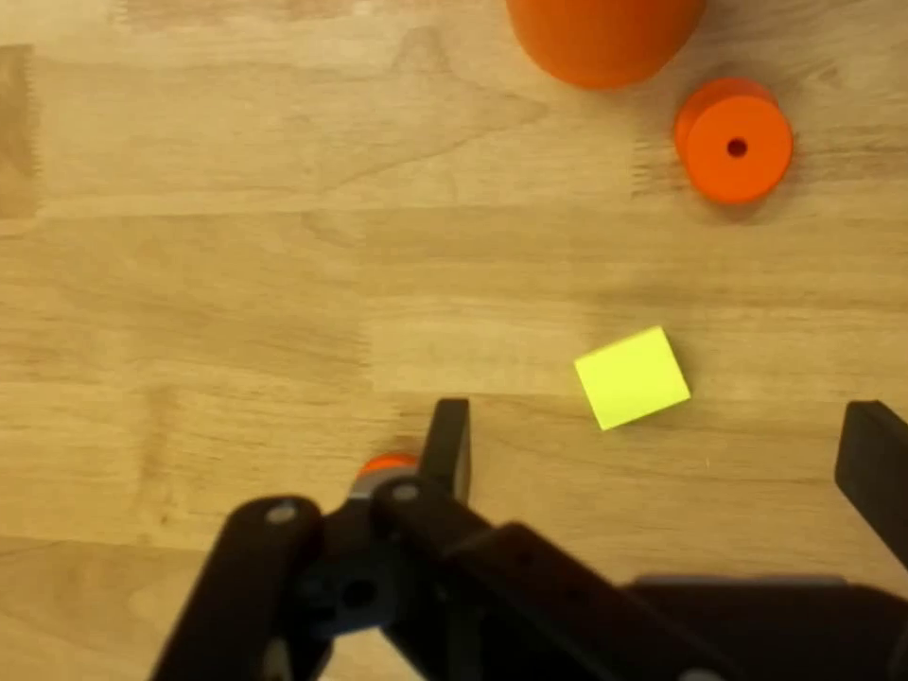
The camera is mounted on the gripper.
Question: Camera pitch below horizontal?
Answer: 72°

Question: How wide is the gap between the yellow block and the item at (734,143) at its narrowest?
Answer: 0.048 meters

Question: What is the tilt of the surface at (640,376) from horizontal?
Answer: 1°

